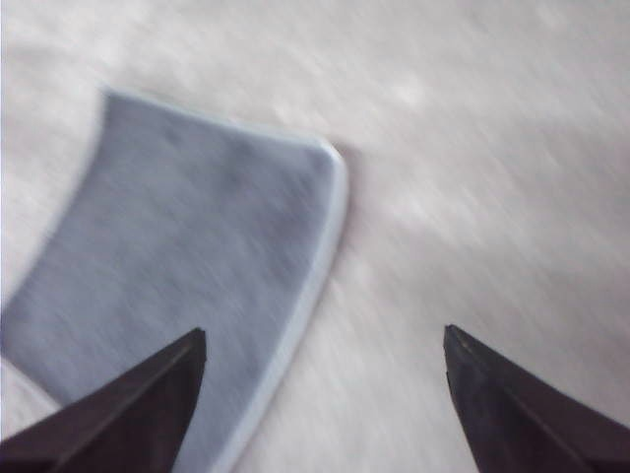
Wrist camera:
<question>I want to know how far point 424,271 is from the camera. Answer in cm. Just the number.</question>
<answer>23.9</answer>
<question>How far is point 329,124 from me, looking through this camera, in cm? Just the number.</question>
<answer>29.8</answer>
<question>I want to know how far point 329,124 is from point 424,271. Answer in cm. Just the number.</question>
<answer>12.2</answer>
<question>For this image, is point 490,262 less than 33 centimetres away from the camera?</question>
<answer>yes</answer>
